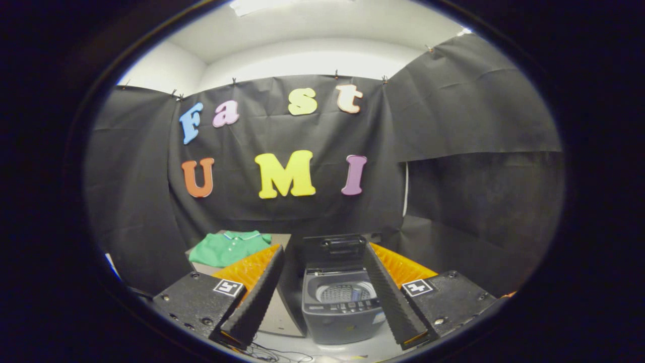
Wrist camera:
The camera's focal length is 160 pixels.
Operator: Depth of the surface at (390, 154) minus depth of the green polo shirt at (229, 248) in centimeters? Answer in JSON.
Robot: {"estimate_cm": 53.2}
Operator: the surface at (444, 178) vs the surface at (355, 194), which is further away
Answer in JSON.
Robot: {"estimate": "surface at (355, 194)"}
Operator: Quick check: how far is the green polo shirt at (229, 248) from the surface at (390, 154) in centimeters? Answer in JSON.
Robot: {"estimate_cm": 108.4}
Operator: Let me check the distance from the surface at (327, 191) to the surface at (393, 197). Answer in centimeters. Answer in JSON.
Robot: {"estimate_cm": 45.3}
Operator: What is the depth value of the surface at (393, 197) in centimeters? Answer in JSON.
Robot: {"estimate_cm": 104.2}
